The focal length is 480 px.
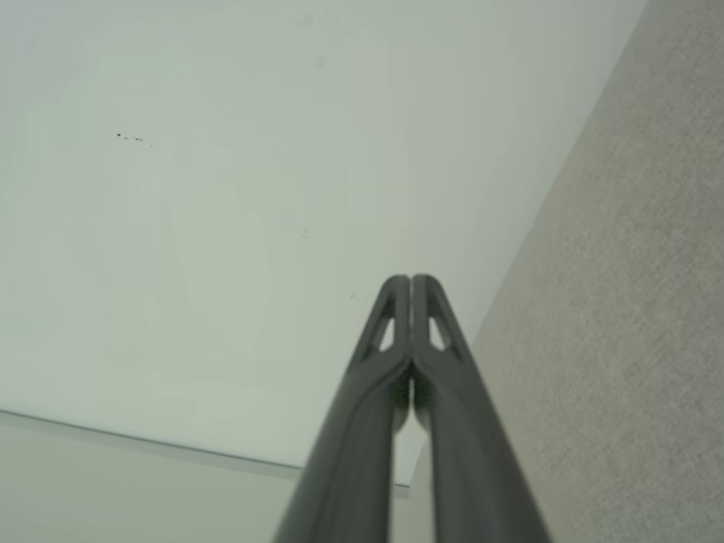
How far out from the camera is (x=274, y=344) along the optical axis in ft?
2.874

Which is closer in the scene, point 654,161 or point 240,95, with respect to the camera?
point 654,161

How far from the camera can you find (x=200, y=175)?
679mm

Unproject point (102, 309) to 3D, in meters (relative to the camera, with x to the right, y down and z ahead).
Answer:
(-0.450, 0.065, 0.860)

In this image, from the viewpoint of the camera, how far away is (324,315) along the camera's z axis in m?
0.816

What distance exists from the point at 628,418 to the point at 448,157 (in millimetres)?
447

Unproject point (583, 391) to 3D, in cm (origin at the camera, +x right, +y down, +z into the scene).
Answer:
(13.0, 7.1, 26.8)

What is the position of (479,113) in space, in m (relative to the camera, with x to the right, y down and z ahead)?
(0.145, -0.196, 0.567)

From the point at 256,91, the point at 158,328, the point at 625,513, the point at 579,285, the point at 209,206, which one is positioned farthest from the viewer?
the point at 158,328

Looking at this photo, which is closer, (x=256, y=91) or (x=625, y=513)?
(x=625, y=513)

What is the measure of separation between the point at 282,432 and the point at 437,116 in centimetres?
75.9

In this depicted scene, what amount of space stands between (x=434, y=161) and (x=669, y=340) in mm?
449

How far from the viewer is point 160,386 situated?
3.158ft

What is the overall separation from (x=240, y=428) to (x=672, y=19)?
1028 mm

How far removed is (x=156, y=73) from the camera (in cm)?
59.8

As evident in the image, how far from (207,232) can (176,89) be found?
0.703ft

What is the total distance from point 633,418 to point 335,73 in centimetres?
49.1

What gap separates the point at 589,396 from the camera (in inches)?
10.28

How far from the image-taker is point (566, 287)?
1.053 feet

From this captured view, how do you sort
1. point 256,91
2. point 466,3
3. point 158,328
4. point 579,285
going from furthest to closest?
1. point 158,328
2. point 256,91
3. point 466,3
4. point 579,285

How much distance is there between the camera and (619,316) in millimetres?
248

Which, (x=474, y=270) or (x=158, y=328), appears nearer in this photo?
(x=474, y=270)

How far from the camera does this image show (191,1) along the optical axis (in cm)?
53.9
